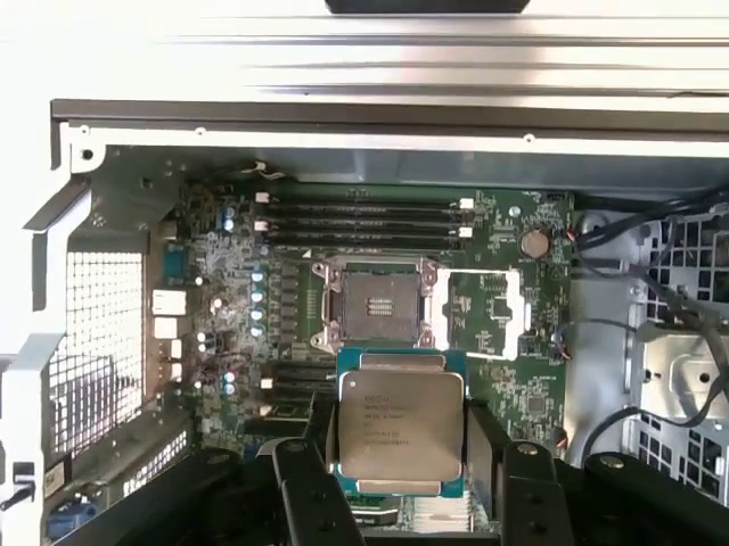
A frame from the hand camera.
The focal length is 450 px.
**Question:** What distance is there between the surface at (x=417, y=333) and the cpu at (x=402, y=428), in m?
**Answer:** 0.186m

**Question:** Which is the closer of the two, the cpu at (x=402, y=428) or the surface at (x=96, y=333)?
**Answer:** the cpu at (x=402, y=428)

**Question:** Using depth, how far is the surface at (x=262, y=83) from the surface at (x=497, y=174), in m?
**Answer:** 0.200m

